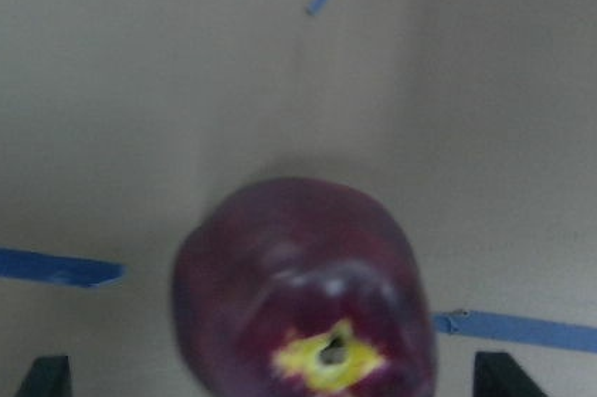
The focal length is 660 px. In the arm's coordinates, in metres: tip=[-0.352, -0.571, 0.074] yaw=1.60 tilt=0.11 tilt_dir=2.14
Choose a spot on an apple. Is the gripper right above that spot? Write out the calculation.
Apple: pixel (302, 316)
Spot straight below the gripper: (259, 346)
Error right in the image ~ 0.011 m
Error up in the image ~ 0.008 m
Image right, in the arm's axes = (cos(yaw), sin(yaw)) = (cos(1.60), sin(1.60)) = (-0.029, 1.000)
Image up, in the arm's axes = (-sin(yaw), cos(yaw)) = (-1.000, -0.029)
Move = error right * image right + error up * image up = 0.011 * (-0.029, 1.000) + 0.008 * (-1.000, -0.029) = (-0.008, 0.011) m
New position = tip + move = (-0.352, -0.571) + (-0.008, 0.011) = (-0.360, -0.560) m
Length of the move = sqrt((-0.008)**2 + 0.011**2) = 0.014 m
Lined up (within 0.02 m)? 0.014 < 0.02, so yes
